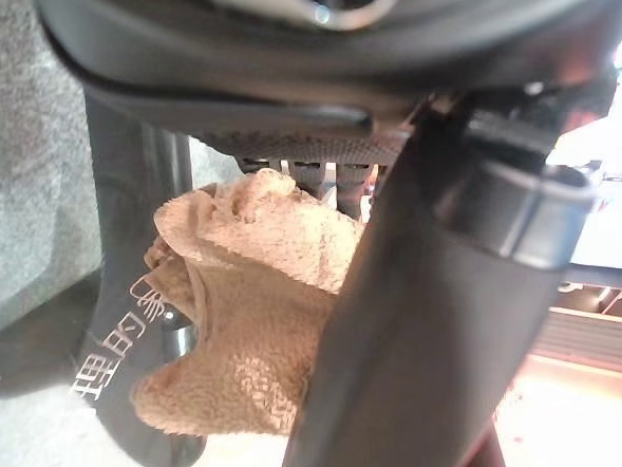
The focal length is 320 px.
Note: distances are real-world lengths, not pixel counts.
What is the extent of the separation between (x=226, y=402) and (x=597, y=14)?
11.2cm

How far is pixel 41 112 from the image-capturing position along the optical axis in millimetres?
465

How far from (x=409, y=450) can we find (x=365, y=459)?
0.011 meters

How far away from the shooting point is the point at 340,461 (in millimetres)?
72

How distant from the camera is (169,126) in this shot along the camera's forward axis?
66 mm

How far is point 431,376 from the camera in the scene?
0.197 ft

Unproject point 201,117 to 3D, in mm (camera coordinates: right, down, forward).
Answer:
(-21, -22, 62)

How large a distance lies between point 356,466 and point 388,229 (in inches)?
2.12

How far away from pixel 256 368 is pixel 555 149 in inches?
3.47

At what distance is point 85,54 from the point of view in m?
0.054

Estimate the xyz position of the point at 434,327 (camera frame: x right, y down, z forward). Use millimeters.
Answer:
(23, 18, 59)

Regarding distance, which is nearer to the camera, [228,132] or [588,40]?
[588,40]

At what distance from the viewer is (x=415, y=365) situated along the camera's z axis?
61 mm

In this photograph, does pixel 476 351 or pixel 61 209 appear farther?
pixel 61 209

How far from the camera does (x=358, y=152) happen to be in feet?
0.244

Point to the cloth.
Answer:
(250, 315)

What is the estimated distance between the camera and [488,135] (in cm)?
5.4

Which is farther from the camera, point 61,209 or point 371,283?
point 61,209
